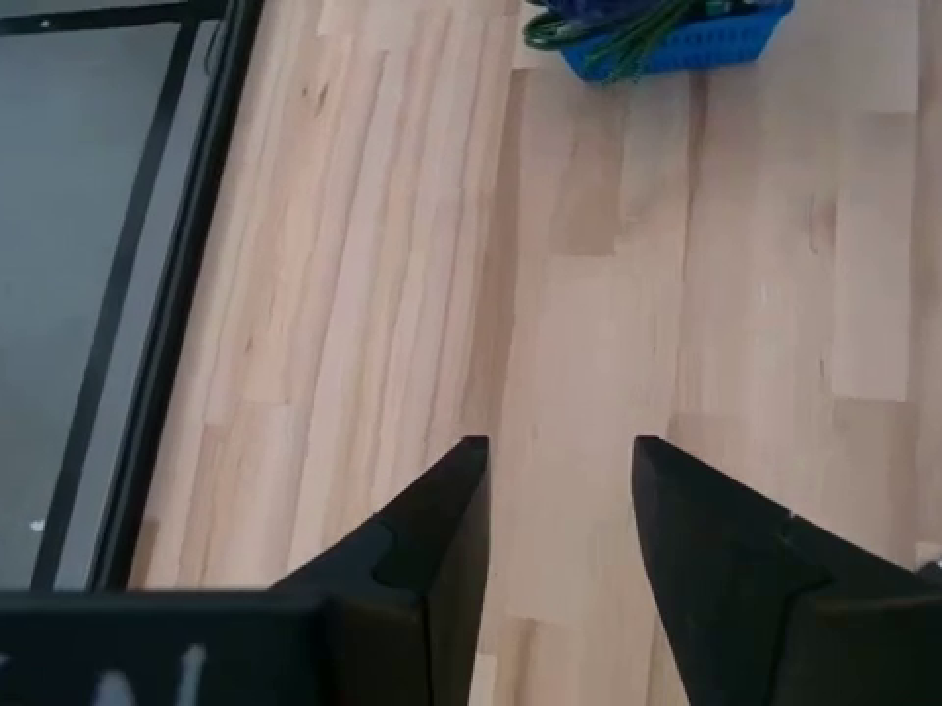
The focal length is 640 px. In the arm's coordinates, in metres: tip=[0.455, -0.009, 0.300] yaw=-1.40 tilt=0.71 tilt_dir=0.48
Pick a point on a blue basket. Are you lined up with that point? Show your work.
Blue basket: pixel (713, 42)
Spot straight below the gripper: (653, 540)
Error right in the image: about 0.063 m
Error up in the image: about 0.309 m
Image right, in the arm's axes = (cos(yaw), sin(yaw)) = (cos(-1.40), sin(-1.40)) = (0.170, -0.985)
Image up, in the arm's axes = (-sin(yaw), cos(yaw)) = (0.985, 0.170)
Move = error right * image right + error up * image up = 0.063 * (0.170, -0.985) + 0.309 * (0.985, 0.170) = (0.315, -0.010) m
Goal = tip + move = (0.455, -0.009) + (0.315, -0.010) = (0.770, -0.019) m
Length of the move = sqrt(0.315^2 + (-0.010)^2) = 0.315 m
Lined up (within 0.02 m)? 0.315 >= 0.02, so no
